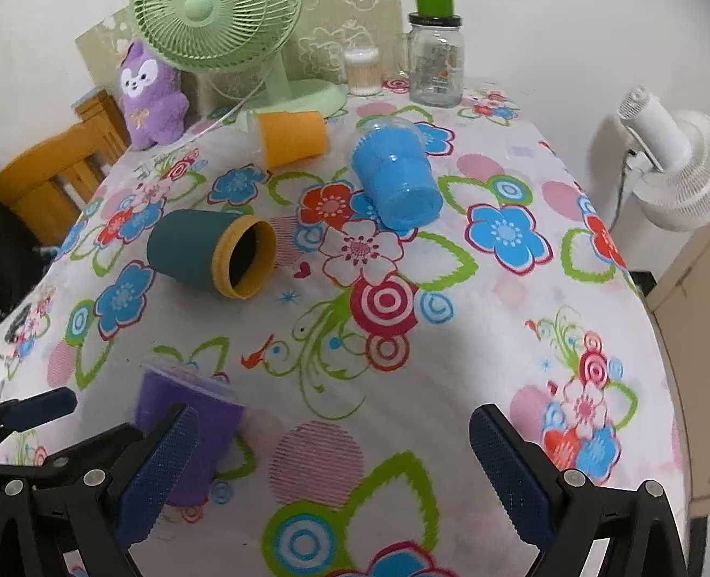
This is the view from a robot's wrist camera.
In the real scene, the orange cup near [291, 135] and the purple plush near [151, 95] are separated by thirty-two centimetres, point to point.
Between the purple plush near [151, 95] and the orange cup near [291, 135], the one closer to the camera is the orange cup.
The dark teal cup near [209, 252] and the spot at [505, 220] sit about twenty-five centimetres from each other.
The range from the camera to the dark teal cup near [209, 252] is twenty-two centimetres.
